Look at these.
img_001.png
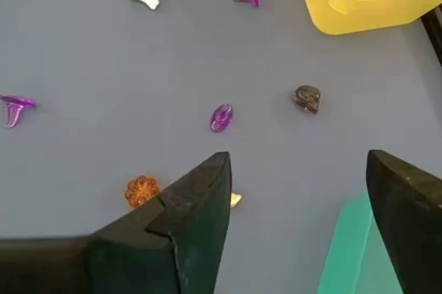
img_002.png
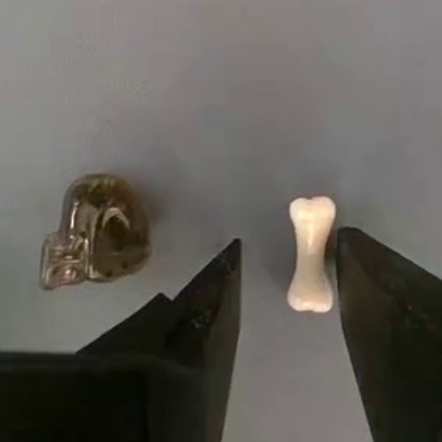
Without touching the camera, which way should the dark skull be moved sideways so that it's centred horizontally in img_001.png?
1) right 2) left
2

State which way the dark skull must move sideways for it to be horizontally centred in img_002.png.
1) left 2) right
2

